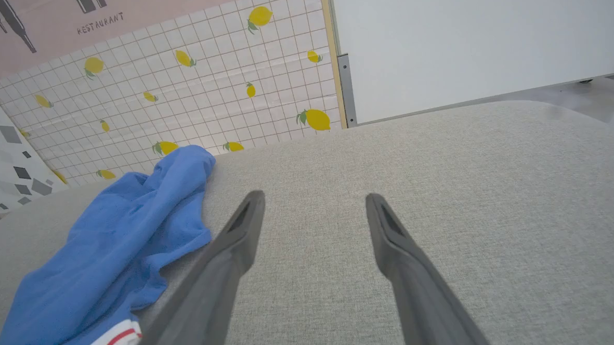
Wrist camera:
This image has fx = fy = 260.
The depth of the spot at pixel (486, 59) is 99.9 cm.
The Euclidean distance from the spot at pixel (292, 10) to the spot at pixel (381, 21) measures 36.2 cm.
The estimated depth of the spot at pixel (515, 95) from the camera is 107.3 cm.
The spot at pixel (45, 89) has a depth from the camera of 87.8 cm.
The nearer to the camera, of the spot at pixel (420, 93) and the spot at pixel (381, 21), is the spot at pixel (381, 21).
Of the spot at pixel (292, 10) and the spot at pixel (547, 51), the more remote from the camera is the spot at pixel (547, 51).
